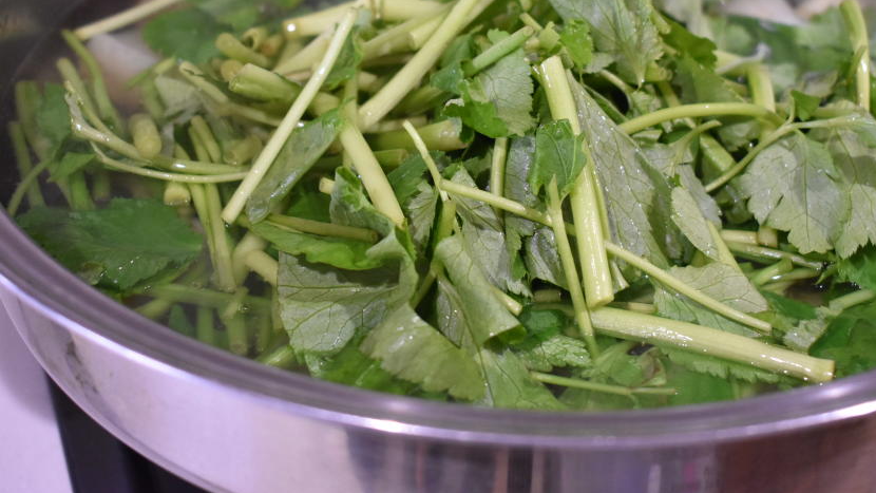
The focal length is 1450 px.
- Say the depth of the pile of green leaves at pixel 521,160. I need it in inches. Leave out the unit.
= 13.8
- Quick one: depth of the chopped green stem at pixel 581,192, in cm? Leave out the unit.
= 34.4
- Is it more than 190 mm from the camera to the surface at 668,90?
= Yes.
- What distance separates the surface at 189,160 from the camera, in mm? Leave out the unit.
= 379
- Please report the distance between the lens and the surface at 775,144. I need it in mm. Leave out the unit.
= 368
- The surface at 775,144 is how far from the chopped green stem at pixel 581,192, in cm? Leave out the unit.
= 5.7
